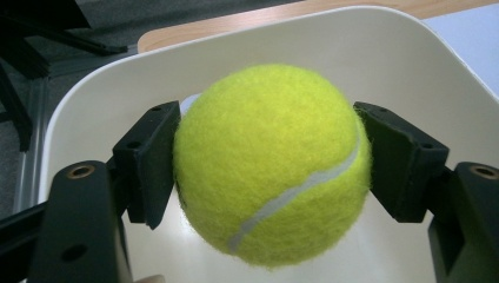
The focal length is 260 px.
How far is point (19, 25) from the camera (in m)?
0.97
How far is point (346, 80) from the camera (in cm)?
17.2
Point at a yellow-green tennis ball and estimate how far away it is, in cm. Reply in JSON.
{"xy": [272, 159], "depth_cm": 5.5}
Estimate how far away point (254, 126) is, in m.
0.06
